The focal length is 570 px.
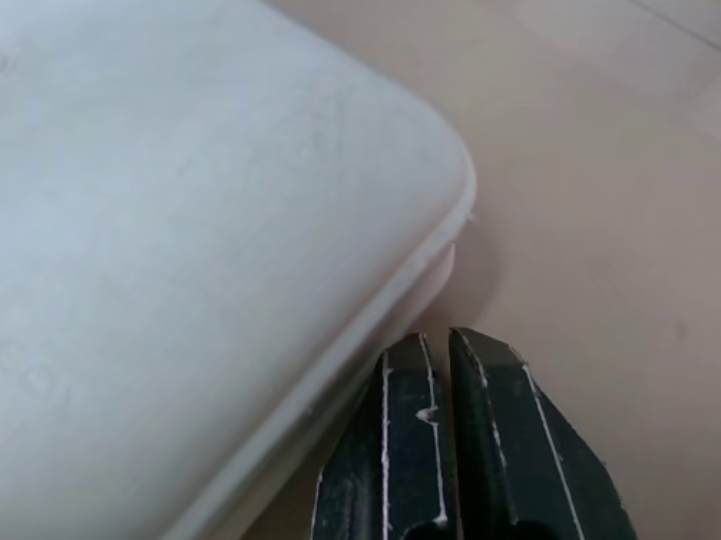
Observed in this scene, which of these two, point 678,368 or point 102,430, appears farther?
point 678,368

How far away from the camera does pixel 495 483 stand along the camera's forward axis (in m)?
0.061

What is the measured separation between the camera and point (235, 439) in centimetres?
6.7

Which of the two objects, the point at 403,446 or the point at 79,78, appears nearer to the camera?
the point at 403,446

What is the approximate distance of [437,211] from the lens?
0.090 meters

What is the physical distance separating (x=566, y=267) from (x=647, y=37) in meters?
0.086

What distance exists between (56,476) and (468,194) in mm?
76

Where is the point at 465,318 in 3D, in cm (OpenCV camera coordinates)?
(1.7, 0.8, 9.0)

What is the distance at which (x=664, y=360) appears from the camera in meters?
0.099

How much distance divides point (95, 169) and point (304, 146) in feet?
0.099

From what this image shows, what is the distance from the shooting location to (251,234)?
78mm

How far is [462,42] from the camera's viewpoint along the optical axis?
0.138 meters

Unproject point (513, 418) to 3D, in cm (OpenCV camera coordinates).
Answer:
(1.8, 1.8, 6.6)

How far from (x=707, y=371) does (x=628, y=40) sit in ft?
0.310

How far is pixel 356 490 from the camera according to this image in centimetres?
6.1

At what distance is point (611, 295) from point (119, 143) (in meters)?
0.088

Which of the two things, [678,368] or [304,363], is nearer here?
[304,363]

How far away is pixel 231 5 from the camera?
10.3 cm

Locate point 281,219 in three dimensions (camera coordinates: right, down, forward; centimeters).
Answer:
(-1.1, -0.7, 8.0)

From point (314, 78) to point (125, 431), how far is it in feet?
0.200

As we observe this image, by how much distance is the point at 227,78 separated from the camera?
9.3 cm
